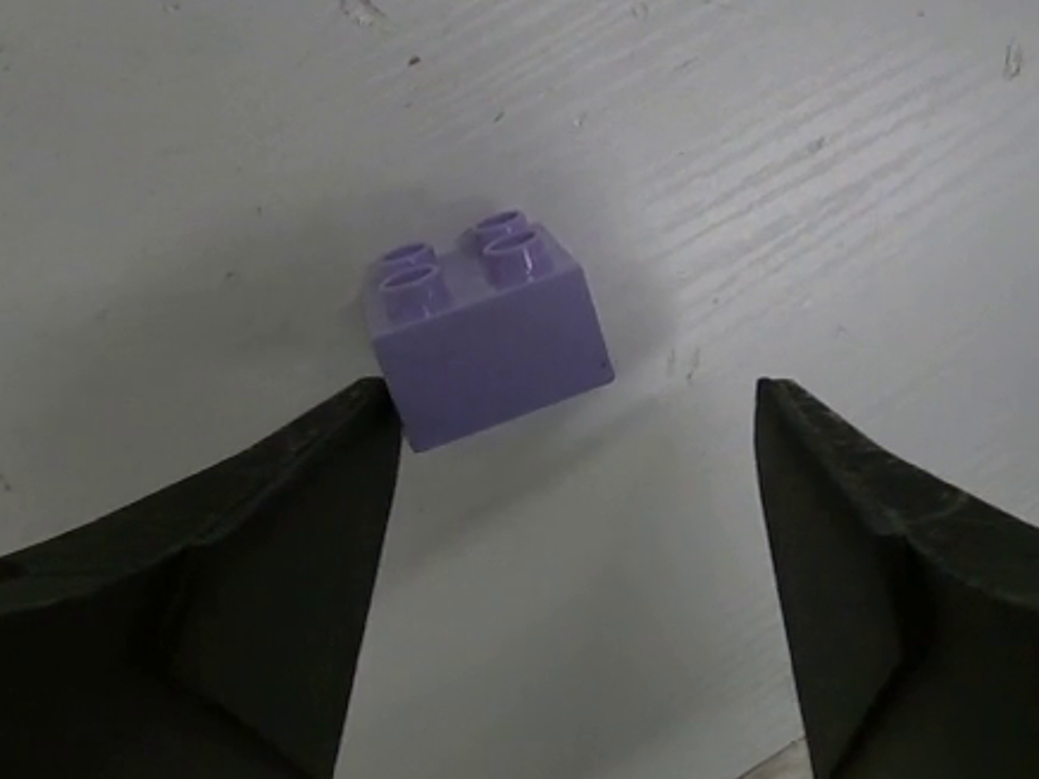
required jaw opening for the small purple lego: 32 millimeters.
